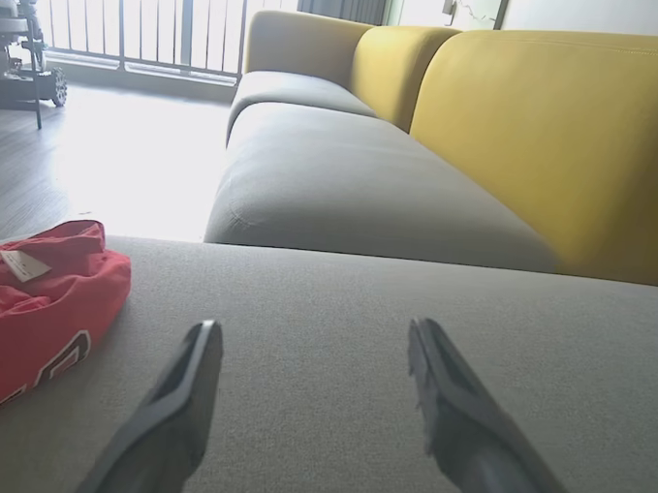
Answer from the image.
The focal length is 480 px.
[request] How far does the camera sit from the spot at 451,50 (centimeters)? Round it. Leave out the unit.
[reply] 135
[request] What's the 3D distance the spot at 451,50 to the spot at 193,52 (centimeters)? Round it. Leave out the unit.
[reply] 235
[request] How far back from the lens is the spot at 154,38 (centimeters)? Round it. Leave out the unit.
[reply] 311
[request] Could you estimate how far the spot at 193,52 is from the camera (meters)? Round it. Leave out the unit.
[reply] 3.19
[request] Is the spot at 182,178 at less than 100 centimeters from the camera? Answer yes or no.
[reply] No
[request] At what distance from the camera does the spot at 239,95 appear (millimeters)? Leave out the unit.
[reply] 1738
